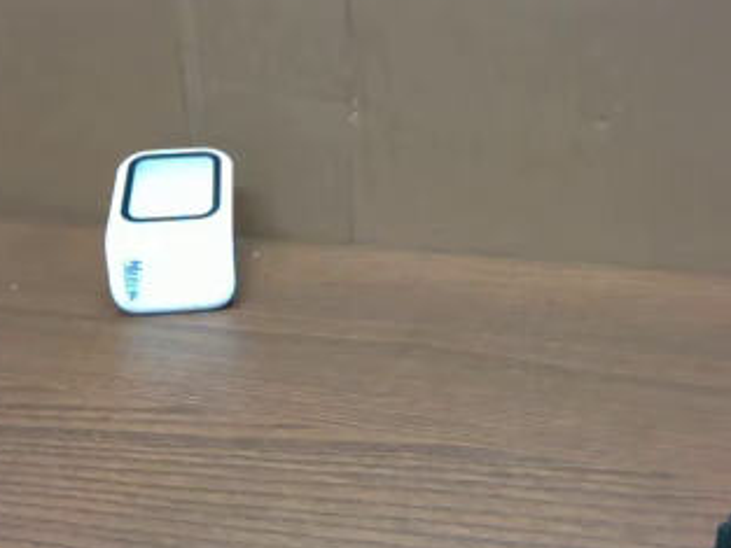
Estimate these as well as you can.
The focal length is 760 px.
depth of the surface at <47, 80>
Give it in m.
0.676 m
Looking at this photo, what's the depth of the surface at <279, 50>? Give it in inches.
23.9 in
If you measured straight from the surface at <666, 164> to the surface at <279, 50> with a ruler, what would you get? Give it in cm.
31.4 cm
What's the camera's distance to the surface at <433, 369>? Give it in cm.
48.0 cm
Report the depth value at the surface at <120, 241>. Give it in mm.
529 mm
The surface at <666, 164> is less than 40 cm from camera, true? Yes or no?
no
